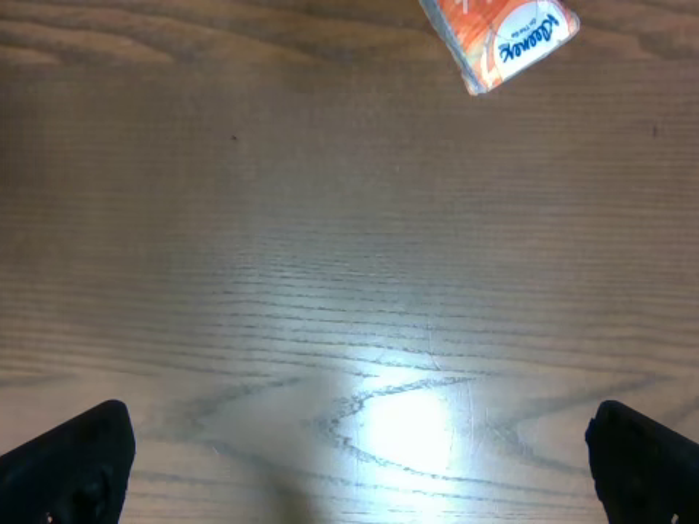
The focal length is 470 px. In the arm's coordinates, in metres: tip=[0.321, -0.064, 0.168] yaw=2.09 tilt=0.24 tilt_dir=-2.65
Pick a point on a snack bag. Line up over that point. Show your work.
Snack bag: at (500, 34)
Where the gripper would land: (352, 254)
Gap right in the picture ~ 0.066 m
Gap up in the picture ~ 0.110 m
Picture right, in the arm's axes = (cos(yaw), sin(yaw)) = (cos(2.09), sin(2.09)) = (-0.496, 0.868)
Picture up, in the arm's axes = (-sin(yaw), cos(yaw)) = (-0.868, -0.496)
Move = gap right * picture right + gap up * picture up = 0.066 * (-0.496, 0.868) + 0.110 * (-0.868, -0.496) = (-0.128, 0.003) m
New position = tip + move = (0.321, -0.064) + (-0.128, 0.003) = (0.193, -0.061) m
Length of the move = sqrt((-0.128)**2 + 0.003**2) = 0.128 m
Lined up to begin with (within 0.02 m)? 0.128 >= 0.02, so no
